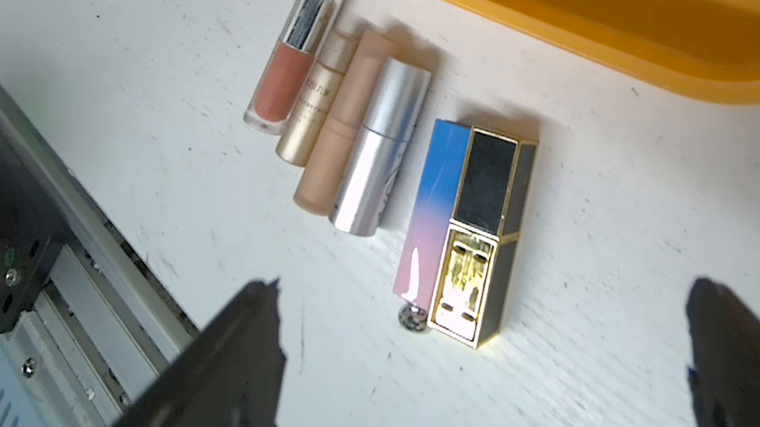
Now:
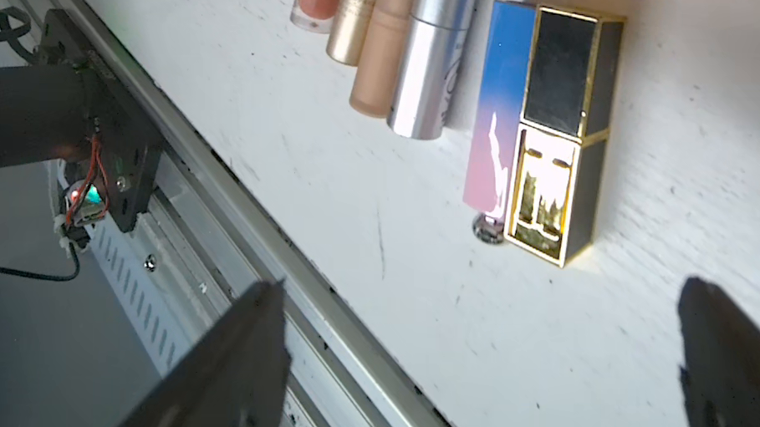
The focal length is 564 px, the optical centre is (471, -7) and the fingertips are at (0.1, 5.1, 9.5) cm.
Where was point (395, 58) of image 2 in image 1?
[342, 161]
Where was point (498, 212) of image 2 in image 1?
[423, 302]
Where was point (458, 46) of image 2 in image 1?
[399, 155]
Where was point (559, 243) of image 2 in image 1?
[475, 329]
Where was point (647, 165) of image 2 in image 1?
[547, 264]
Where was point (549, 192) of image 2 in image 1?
[470, 284]
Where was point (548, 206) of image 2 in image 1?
[468, 296]
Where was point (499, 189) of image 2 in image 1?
[426, 281]
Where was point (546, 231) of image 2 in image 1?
[464, 318]
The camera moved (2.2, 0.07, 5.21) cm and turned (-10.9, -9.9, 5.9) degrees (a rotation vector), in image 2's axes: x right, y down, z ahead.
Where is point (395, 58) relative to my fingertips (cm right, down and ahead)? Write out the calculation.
In image 1: (342, 161)
Lens distortion: small
Corrected for the turn = (342, 161) rotated by (10.9, 9.9, -5.9) degrees = (456, 53)
Disparity in x = 456 − 395 = 61 px
Pixels from centre = 456 − 471 = -15 px
Depth = (focal length × move right − pixels from centre × move ahead) ÷ disparity = (564 × 2.2 − (-15) × 5.21) ÷ 61 = (1240.8 − (-78.15)) ÷ 61 = 1318.95 ÷ 61 = 21.6 cm
Right of the camera ≈ -2.9 cm
Down from the camera ≈ 2.3 cm
Offset = (right, down, depth) − fingertips = (-2.9, 2.3, 21.6) − (0.1, 5.1, 9.5) = (-3.0, -2.8, 12.1) cm
Between the fingers? no
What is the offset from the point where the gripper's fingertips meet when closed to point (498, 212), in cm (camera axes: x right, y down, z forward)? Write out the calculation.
In image 1: (423, 302)
Lens distortion: small
Corrected for the turn = (423, 302) rotated by (10.9, 9.9, -5.9) degrees = (545, 173)
Disparity in x = 545 − 498 = 47 px
Pixels from centre = 545 − 471 = 74 px
Depth = (focal length × move right − pixels from centre × move ahead) ÷ disparity = (564 × 2.2 − 74 × 5.21) ÷ 47 = (1240.8 − 385.54) ÷ 47 = 855.26 ÷ 47 = 18.2 cm
Right of the camera ≈ 0.9 cm
Down from the camera ≈ 6.6 cm
Offset = (right, down, depth) − fingertips = (0.9, 6.6, 18.2) − (0.1, 5.1, 9.5) = (0.8, 1.5, 8.7) cm
Between the fingers? no
